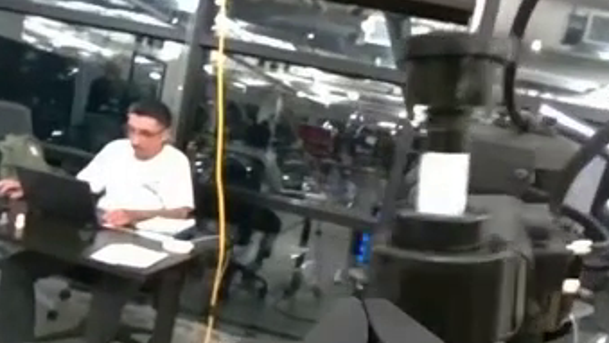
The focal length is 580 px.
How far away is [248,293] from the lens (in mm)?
3577

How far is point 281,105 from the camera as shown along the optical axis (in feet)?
11.66

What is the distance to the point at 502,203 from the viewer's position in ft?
0.77

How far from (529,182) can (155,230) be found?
86.79 inches

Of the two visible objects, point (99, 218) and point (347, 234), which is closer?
point (99, 218)

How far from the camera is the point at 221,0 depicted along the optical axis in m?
3.53

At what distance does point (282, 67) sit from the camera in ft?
11.63

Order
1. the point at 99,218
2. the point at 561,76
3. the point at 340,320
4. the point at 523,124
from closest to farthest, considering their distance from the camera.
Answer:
the point at 340,320 < the point at 523,124 < the point at 99,218 < the point at 561,76

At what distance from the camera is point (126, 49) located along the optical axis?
3.67 m

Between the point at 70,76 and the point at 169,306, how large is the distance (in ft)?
6.96

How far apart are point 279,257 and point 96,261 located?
1.80 meters

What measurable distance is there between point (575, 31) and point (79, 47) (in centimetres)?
293.9

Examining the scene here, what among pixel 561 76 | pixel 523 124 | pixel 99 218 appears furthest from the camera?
pixel 561 76

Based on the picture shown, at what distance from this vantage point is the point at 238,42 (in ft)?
11.77

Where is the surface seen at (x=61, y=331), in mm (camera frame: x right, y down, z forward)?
(-1269, 838, 2981)

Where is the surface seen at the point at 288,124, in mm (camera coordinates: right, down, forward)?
(-97, -273, 3547)

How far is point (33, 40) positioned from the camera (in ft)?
12.37

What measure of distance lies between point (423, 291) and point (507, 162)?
143 millimetres

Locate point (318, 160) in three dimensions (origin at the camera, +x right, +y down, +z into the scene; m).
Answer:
(0.086, -0.058, 3.517)

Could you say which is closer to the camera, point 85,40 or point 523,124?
point 523,124

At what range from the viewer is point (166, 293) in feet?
7.09

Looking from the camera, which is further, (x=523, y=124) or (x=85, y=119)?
(x=85, y=119)

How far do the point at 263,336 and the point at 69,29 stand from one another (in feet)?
7.43
